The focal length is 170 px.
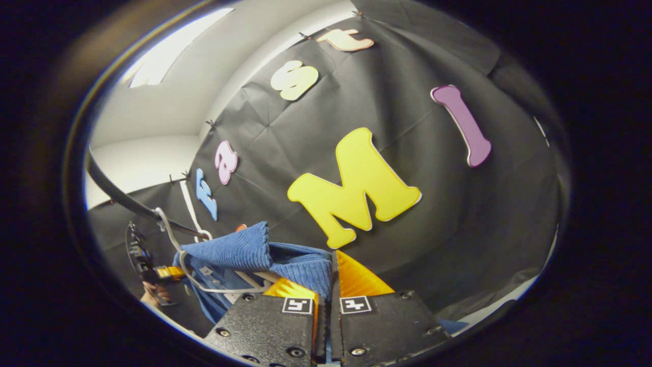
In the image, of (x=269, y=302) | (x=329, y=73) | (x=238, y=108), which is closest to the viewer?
(x=269, y=302)

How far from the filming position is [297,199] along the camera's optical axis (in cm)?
56.6

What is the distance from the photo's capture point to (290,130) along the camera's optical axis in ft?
1.924

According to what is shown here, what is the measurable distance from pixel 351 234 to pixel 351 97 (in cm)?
53.4

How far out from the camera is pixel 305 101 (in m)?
0.556

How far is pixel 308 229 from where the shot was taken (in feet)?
1.851

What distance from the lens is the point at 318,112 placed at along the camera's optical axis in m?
0.538

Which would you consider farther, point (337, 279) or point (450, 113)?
point (450, 113)

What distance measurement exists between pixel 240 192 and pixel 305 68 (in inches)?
28.84

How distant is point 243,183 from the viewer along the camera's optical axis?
0.692 meters

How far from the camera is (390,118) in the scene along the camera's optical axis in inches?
17.38

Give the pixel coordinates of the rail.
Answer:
(129,203)

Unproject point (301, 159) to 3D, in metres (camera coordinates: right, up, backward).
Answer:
(-0.092, 0.116, -0.567)

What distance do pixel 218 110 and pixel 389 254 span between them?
2477 mm

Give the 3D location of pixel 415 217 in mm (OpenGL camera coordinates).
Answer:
(266, -102, -431)

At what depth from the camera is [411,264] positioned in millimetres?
436

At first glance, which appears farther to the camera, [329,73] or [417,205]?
[329,73]

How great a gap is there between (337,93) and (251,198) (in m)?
0.608
